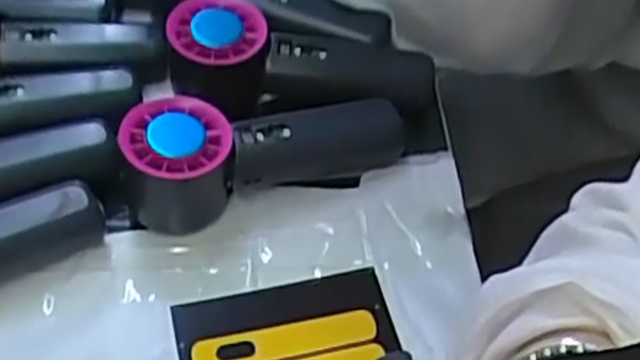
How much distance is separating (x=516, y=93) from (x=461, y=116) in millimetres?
46

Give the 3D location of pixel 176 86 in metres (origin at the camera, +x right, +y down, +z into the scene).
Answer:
(-0.084, -0.055, 0.494)

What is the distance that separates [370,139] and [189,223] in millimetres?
111

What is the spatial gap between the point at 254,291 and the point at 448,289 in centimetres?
9.9

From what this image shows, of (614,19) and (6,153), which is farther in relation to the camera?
(614,19)

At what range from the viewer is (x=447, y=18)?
0.517 meters

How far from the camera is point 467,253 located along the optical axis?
45.1 cm

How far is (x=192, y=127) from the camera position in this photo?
43.3 centimetres

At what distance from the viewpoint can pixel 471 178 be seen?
0.784 metres

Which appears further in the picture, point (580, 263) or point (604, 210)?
point (604, 210)

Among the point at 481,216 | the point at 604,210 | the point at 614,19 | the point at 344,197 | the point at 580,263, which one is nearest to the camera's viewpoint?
the point at 580,263

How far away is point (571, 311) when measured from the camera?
11.47 inches

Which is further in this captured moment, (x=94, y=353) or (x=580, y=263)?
(x=94, y=353)

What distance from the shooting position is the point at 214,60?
18.37 inches

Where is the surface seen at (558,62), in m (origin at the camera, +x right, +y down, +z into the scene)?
(0.161, -0.079, 0.580)

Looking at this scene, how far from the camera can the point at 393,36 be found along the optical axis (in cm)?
53.7

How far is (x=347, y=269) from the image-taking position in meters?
0.443

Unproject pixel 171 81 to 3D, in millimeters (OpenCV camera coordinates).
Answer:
(-89, -59, 502)

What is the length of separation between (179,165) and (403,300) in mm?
132

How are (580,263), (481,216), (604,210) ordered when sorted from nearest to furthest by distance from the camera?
1. (580,263)
2. (604,210)
3. (481,216)

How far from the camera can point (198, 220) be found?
18.01 inches

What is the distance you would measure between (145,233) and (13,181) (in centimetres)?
7.5

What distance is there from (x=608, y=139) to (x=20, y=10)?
519mm
